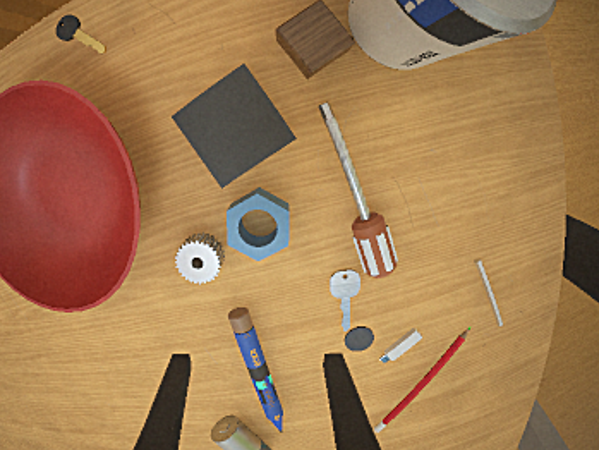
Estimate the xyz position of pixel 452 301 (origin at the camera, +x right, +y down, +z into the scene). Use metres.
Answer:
(0.126, 0.061, 0.254)

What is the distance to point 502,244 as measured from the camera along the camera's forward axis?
0.241 m

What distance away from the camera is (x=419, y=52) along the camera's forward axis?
14.5 centimetres

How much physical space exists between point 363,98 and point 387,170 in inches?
1.96

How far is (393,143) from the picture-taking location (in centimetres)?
21.5

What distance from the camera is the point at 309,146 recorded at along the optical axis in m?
0.213

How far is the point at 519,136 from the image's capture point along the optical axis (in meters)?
0.215

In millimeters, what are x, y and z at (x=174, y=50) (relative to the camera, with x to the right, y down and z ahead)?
(-78, -115, 189)

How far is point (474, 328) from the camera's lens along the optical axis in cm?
26.4

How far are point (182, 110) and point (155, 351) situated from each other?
20.0 centimetres

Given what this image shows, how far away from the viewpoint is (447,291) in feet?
0.821

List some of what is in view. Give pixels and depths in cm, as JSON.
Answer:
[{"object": "screwdriver", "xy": [368, 224], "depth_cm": 20.8}, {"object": "key", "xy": [345, 291], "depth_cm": 24.2}, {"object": "coin", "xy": [359, 339], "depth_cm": 25.7}, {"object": "gear", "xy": [203, 249], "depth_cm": 21.2}, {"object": "block", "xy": [313, 38], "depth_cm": 16.4}, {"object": "tile", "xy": [234, 126], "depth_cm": 20.1}]

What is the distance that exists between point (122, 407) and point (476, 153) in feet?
1.307

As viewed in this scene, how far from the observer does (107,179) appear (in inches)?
8.19

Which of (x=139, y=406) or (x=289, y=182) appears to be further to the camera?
(x=139, y=406)

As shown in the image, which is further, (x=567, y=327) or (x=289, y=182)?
(x=567, y=327)

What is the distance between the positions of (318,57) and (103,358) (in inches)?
12.00

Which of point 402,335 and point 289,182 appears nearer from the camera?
point 289,182
